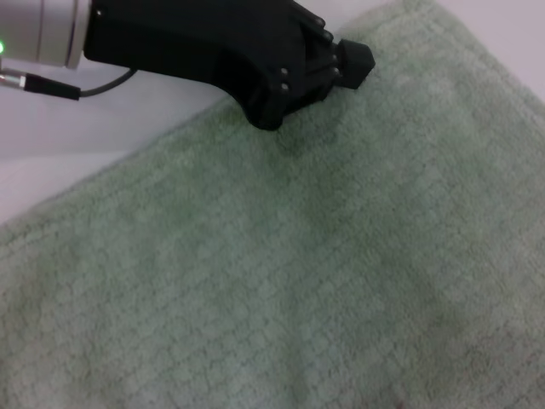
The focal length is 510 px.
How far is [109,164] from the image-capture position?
0.895 feet

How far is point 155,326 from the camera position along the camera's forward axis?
23.6 cm

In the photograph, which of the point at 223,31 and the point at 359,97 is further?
the point at 359,97

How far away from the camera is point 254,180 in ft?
0.87

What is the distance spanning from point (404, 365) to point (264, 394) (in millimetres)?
62

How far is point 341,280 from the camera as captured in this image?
241mm

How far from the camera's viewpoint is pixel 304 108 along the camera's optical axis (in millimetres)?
281

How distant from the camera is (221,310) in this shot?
0.24 metres

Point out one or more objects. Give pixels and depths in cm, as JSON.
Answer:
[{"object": "cloth", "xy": [299, 256], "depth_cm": 24.7}]

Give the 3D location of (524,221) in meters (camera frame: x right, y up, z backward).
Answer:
(0.119, -0.008, -0.251)

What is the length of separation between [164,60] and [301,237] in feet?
0.34

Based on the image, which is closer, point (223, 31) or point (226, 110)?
point (223, 31)

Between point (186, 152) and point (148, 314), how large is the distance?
0.284 feet

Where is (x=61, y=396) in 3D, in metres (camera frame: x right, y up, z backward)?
(-0.093, -0.082, -0.224)

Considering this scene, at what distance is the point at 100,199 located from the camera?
0.26m

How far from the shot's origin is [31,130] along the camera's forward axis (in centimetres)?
28.2

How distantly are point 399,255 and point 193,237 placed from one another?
0.328 feet
